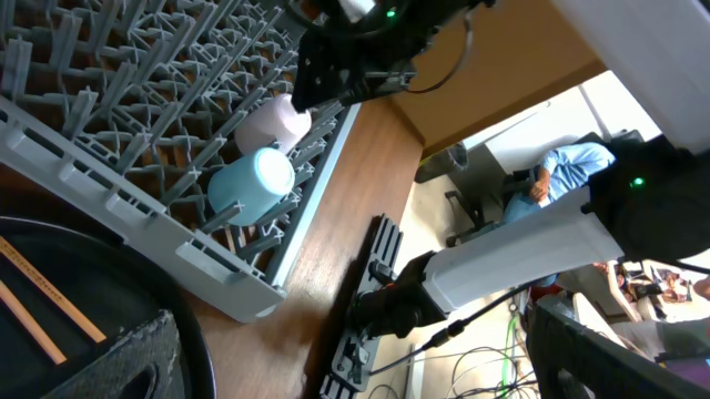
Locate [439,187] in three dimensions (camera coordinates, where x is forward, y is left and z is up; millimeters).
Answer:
(2731, -635, 95)

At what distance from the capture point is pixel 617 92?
2194 mm

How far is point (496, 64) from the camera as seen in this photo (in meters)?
0.765

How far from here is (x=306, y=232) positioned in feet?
1.666

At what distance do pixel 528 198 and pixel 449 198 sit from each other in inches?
24.63

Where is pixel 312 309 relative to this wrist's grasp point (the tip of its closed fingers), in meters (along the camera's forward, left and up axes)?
(0.407, 0.060, -0.119)

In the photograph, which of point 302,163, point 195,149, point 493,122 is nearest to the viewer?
point 195,149

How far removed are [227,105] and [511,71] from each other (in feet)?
1.949

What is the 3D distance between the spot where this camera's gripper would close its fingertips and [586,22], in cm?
27.9

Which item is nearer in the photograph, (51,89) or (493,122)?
(51,89)

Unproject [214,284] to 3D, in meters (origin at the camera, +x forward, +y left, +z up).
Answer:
(0.364, 0.143, -0.085)

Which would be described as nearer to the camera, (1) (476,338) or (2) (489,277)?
(2) (489,277)

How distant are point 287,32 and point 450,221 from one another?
2226 mm

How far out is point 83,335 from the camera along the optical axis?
1.030ft

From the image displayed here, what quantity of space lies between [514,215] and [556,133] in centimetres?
68.5

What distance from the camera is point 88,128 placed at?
0.369 meters

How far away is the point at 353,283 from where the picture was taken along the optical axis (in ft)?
1.887

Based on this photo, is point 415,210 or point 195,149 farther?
point 415,210

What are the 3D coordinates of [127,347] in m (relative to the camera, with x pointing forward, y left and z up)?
(0.074, 0.048, -0.031)

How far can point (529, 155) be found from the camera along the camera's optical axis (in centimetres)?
259.8

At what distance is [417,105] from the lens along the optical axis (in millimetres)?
880

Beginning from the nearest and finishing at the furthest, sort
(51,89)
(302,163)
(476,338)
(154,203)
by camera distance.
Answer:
(154,203), (51,89), (302,163), (476,338)

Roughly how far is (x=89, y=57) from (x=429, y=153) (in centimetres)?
73.5

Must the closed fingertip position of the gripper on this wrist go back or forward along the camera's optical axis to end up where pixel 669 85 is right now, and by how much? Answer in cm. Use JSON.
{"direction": "forward", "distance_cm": 15.0}

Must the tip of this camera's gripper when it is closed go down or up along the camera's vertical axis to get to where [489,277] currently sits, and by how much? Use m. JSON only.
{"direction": "down", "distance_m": 0.049}

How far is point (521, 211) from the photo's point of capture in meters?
2.272

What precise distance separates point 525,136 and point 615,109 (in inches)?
21.22
